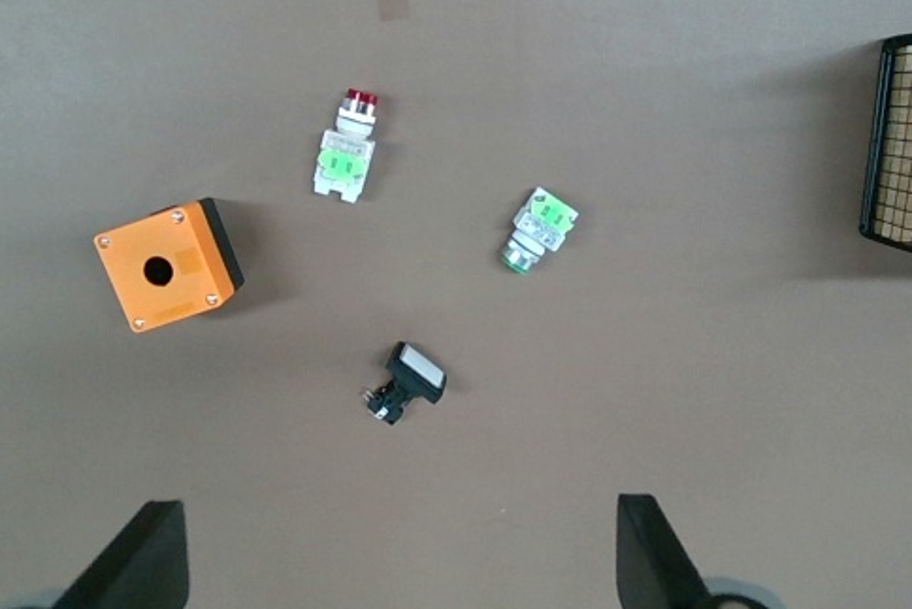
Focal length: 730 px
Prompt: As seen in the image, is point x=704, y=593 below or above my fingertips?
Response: Below.

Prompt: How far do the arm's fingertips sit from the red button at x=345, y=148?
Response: About 409 millimetres.

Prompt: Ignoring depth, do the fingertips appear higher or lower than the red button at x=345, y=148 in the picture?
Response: Lower.

